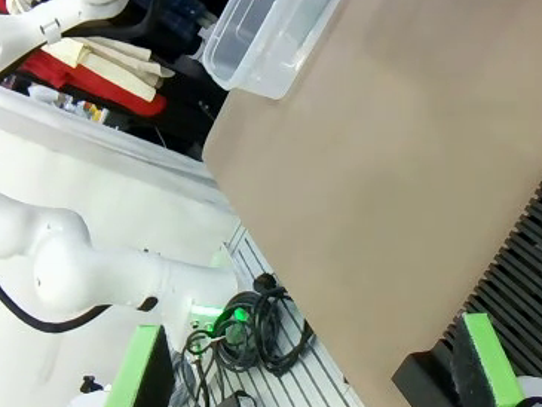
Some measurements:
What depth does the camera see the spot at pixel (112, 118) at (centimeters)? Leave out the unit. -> 253.7
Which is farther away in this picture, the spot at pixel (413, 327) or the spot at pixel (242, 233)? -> spot at pixel (242, 233)
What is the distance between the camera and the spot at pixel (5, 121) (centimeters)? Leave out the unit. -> 185.9
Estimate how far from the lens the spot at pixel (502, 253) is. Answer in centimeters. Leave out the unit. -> 40.6
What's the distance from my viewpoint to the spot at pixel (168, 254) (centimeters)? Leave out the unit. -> 223.1
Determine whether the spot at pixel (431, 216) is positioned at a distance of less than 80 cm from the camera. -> yep
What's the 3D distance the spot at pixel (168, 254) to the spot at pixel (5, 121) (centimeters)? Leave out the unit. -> 86.4
